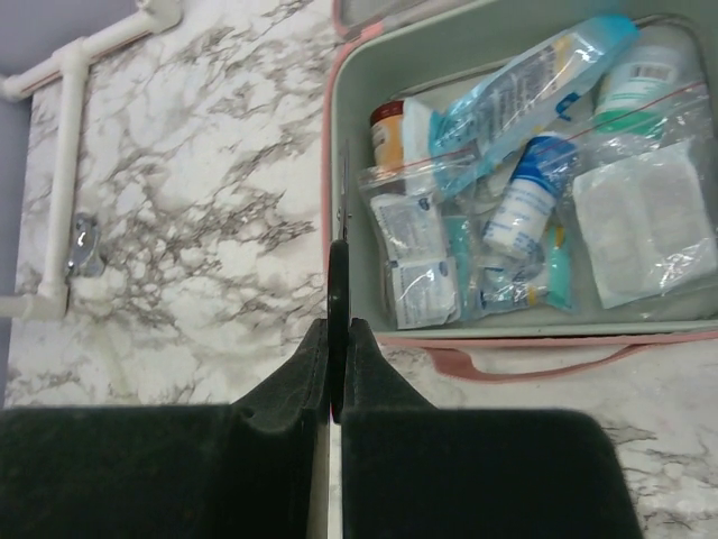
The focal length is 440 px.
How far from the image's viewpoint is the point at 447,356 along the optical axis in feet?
0.938

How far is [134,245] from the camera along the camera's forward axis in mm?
545

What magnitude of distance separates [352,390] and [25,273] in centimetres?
76.4

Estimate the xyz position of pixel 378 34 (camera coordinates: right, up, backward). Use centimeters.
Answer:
(1.2, 17.2, -31.8)

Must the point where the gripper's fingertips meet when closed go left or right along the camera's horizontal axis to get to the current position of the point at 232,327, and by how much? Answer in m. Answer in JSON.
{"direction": "left", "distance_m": 0.127}

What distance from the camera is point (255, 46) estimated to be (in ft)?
1.608

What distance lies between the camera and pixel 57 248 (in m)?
0.584

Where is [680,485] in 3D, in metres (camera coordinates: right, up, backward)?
(0.198, -0.133, -0.271)

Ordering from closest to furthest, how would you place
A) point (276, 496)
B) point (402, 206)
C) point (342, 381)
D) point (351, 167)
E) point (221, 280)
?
point (276, 496) → point (342, 381) → point (402, 206) → point (351, 167) → point (221, 280)

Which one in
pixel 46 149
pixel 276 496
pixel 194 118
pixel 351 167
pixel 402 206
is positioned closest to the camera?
pixel 276 496

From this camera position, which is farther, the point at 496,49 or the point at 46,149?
the point at 46,149

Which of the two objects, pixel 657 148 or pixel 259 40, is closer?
pixel 657 148

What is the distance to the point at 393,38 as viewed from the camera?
317 mm

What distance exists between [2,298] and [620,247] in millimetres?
654

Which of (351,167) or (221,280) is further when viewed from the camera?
(221,280)

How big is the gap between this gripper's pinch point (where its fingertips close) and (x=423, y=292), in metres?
0.179

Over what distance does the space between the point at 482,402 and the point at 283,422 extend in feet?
0.960

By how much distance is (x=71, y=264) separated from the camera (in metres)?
0.578

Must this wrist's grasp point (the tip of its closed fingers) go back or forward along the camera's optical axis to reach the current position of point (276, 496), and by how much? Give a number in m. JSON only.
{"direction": "back", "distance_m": 0.094}

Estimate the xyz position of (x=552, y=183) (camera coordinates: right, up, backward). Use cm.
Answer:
(11.9, 5.5, -27.4)

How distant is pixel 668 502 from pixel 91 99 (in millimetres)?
792

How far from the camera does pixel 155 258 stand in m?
0.523

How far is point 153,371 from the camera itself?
50.2 centimetres

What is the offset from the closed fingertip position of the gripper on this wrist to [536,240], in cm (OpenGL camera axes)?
(11.7, 3.9, -13.0)

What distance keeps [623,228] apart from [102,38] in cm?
67.9

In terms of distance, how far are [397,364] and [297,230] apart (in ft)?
0.531

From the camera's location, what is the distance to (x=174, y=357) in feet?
1.605
